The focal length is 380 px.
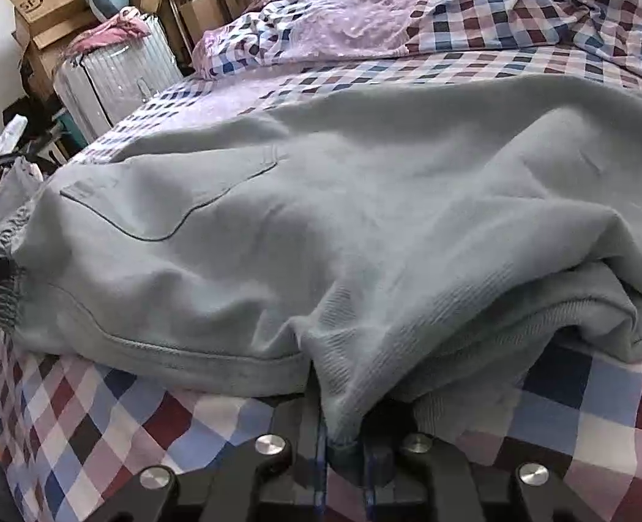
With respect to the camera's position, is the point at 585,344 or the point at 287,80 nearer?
the point at 585,344

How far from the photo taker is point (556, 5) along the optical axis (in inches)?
16.13

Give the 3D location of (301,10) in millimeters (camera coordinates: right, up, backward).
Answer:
(-47, 511, -649)

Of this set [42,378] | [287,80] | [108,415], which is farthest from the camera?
[287,80]

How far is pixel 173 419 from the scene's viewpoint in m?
0.160

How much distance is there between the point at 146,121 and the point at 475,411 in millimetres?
831

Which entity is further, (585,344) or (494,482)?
(585,344)

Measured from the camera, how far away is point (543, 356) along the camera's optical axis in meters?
0.123

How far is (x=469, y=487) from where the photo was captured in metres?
0.061

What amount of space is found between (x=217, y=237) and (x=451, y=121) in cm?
17.3

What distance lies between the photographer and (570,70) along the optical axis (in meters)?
0.340

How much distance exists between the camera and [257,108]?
50.6 centimetres

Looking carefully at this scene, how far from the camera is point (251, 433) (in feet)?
0.466

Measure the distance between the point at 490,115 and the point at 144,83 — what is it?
1.361 m

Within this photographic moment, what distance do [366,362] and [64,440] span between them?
0.208 metres

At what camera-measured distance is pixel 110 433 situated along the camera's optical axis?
0.167m

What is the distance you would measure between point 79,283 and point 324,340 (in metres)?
0.171

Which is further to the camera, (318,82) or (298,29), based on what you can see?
(298,29)

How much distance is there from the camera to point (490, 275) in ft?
0.311

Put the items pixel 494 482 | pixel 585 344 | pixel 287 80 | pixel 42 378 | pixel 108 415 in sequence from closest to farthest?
1. pixel 494 482
2. pixel 585 344
3. pixel 108 415
4. pixel 42 378
5. pixel 287 80

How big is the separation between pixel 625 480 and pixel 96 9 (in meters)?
1.806

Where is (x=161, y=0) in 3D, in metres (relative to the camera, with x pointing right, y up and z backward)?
(-0.639, 1.020, -1.122)

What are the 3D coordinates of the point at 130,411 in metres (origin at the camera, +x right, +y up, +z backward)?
(-0.104, -0.079, -0.173)
